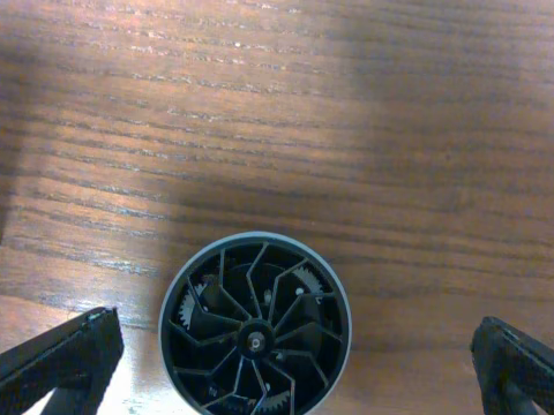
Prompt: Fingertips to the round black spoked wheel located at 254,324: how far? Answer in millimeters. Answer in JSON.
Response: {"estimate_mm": 11}

